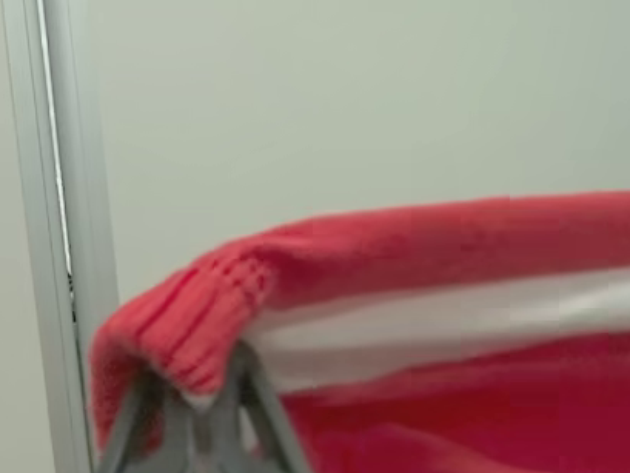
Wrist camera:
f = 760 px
Query: Give me the range from the camera to the surface at (510, 11).
[A] 37.9 inches
[B] 60.8 inches
Result: A
Query: Give me the range from the camera to the surface at (34, 87).
[A] 9.2 inches
[B] 15.0 inches
[C] 24.6 inches
[D] 40.3 inches
Result: C
Query: Give me the range from the camera to the surface at (17, 42).
[A] 50.2 inches
[B] 103.1 inches
[C] 24.4 inches
Result: C
Query: Give me the range from the camera to the surface at (162, 93).
[A] 27.1 inches
[B] 50.8 inches
Result: A
Query: Give me the range from the camera to the surface at (190, 116).
[A] 15.5 inches
[B] 49.1 inches
[C] 8.7 inches
[D] 27.6 inches
Result: D
Query: Give me the range from the camera to the surface at (164, 213).
[A] 4.5 inches
[B] 8.1 inches
[C] 26.7 inches
[D] 14.7 inches
Result: C
Query: What's the range from the camera to the surface at (441, 154)?
[A] 34.7 inches
[B] 91.2 inches
[C] 56.2 inches
[D] 21.4 inches
Result: A
